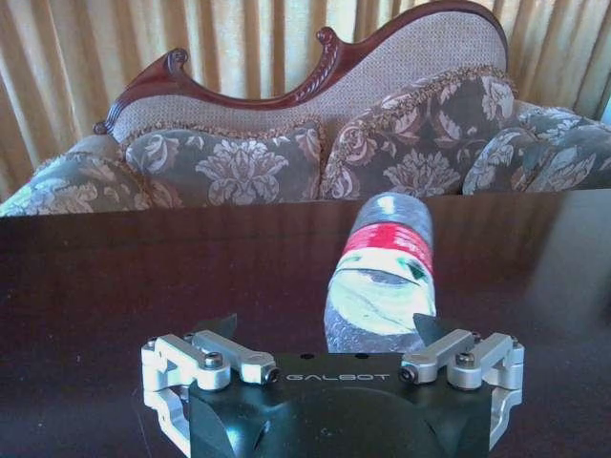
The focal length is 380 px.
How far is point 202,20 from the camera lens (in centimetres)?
178.8

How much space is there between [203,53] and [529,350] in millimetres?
1988

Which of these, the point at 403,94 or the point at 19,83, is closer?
the point at 403,94

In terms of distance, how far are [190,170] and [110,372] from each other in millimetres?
1105

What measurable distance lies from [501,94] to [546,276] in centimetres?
126.9

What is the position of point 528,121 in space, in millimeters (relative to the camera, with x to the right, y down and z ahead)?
(817, -411, 1384)

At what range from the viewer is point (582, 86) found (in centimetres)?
227.9

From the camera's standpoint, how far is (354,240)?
274mm

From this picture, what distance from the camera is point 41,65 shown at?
176.5 centimetres

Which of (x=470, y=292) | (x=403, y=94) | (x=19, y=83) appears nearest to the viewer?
(x=470, y=292)

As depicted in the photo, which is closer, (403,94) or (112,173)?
(112,173)

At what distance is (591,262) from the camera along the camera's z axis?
349 millimetres

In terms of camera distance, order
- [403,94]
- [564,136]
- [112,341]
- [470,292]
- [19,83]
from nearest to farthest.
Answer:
1. [112,341]
2. [470,292]
3. [564,136]
4. [403,94]
5. [19,83]

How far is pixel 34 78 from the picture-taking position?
1.782 metres

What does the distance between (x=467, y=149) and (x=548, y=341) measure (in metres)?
1.268

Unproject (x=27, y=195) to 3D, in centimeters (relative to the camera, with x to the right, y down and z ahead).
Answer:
(-71.3, -9.5, 94.6)

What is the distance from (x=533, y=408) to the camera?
0.716 feet

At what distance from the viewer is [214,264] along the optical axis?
1.105 ft

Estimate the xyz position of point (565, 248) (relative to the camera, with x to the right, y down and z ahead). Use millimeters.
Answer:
(255, 16, 370)

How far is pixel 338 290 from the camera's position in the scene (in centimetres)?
25.1

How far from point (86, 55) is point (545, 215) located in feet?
6.779

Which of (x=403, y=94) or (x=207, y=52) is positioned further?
(x=207, y=52)

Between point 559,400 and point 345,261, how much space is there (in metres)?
0.153
